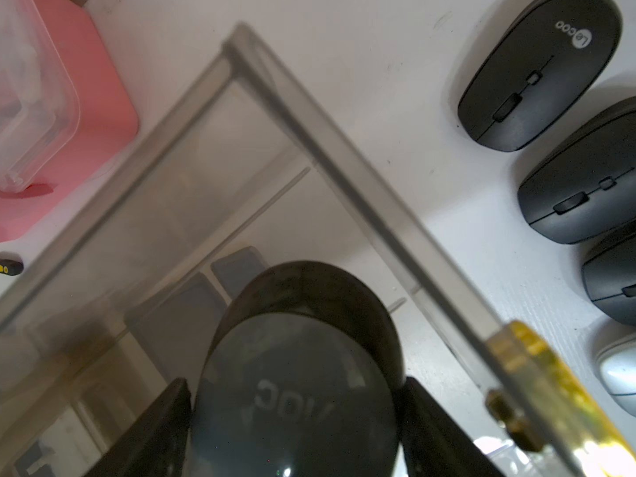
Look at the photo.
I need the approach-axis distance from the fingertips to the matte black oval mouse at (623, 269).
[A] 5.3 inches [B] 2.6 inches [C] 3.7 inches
[C] 3.7 inches

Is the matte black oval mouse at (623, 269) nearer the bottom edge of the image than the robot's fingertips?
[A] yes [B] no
[B] no

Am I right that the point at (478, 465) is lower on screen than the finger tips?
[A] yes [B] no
[A] yes

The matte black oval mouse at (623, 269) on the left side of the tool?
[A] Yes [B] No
[B] No

